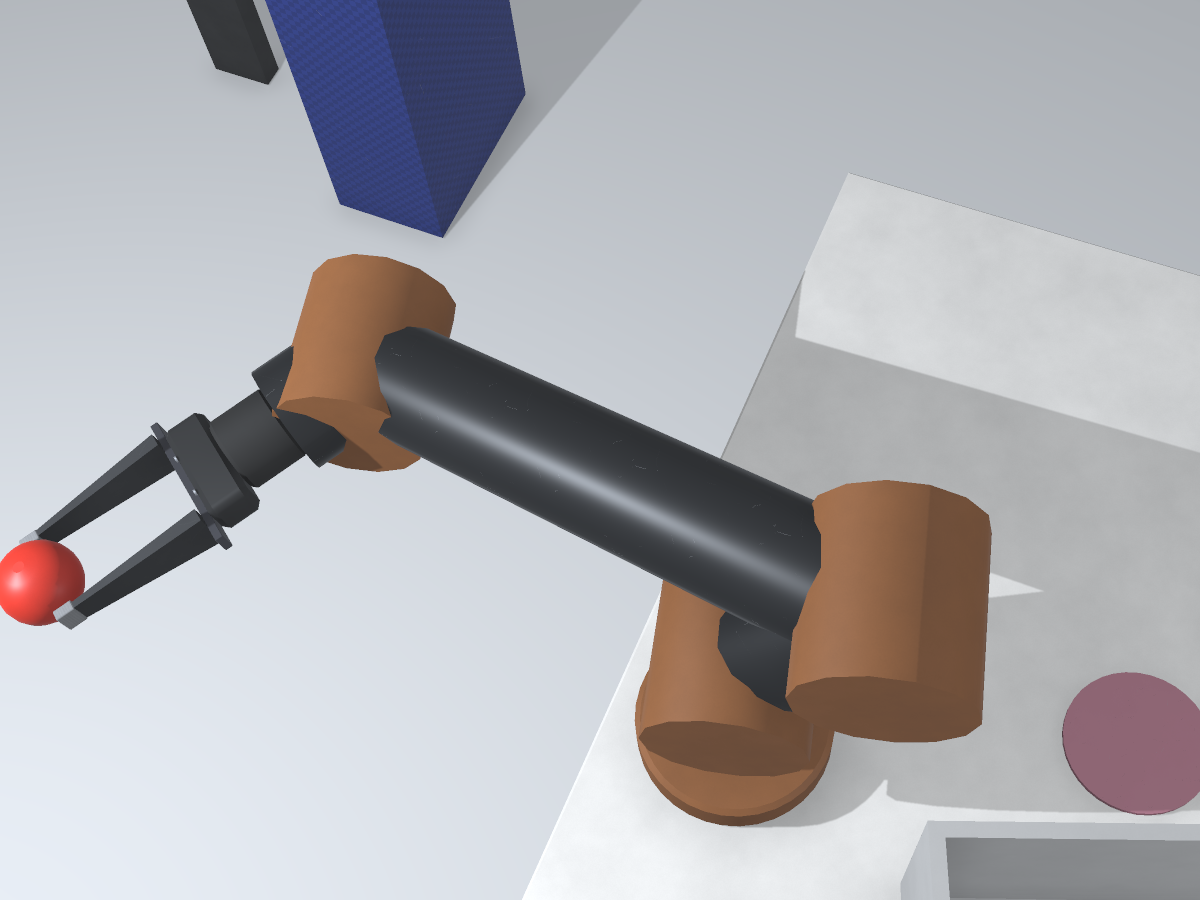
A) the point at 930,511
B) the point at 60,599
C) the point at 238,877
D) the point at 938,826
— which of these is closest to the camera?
the point at 930,511

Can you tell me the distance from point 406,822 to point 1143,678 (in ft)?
3.206

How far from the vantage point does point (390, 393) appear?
105.2cm

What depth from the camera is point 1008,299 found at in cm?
128.9

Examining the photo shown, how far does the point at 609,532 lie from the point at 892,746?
1.010 feet

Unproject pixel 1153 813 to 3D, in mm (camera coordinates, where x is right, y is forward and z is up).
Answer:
(386, 1080, -253)

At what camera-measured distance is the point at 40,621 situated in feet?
3.534

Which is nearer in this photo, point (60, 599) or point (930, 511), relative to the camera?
point (930, 511)

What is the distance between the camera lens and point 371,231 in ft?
7.336

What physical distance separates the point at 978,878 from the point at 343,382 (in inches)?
20.99

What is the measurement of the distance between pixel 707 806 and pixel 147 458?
468 millimetres

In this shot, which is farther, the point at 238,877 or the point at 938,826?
the point at 238,877

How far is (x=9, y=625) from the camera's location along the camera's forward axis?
1986mm

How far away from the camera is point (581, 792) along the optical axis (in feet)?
3.680

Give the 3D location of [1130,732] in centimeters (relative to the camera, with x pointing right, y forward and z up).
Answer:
(37.9, 110.8, -20.2)

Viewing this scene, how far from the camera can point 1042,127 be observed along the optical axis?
223.3cm

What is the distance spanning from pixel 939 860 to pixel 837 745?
0.701 feet

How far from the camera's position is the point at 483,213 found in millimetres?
2236

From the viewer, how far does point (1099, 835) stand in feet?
2.997

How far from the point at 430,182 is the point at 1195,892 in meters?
1.415

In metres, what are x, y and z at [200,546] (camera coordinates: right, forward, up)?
(-0.281, 1.091, -0.068)

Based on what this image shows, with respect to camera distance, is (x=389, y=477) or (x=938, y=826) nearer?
(x=938, y=826)

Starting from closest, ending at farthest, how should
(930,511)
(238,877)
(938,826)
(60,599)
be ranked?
(930,511), (938,826), (60,599), (238,877)
